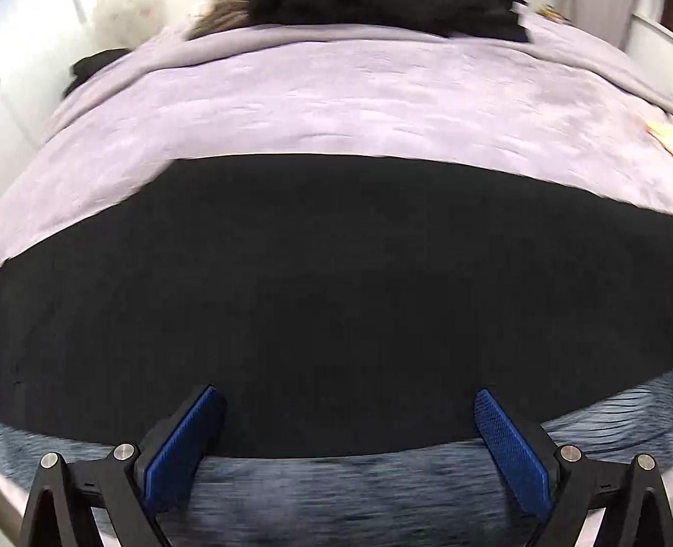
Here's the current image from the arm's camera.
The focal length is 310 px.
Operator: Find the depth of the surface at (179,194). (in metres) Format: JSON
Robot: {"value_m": 0.181}
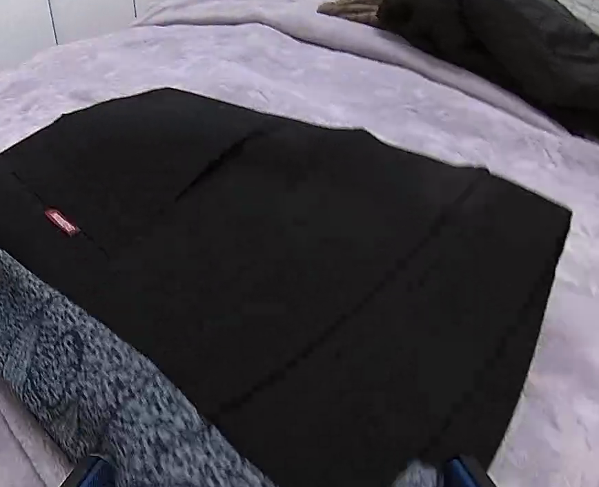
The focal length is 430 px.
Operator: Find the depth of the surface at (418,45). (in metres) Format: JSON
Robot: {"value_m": 0.519}
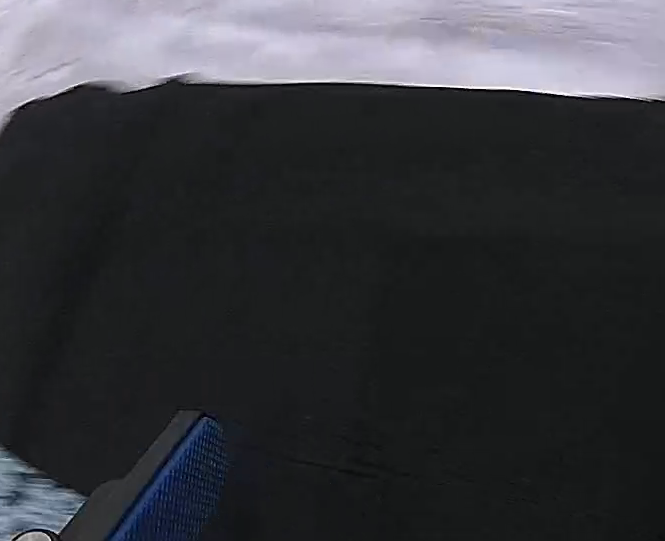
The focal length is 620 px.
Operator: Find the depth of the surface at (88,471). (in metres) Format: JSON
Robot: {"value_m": 0.169}
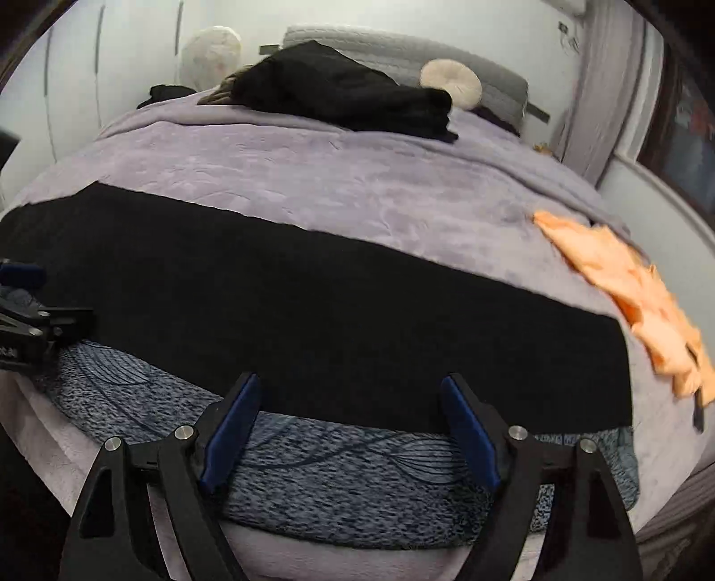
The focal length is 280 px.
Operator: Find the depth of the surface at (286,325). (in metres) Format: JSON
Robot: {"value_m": 0.120}
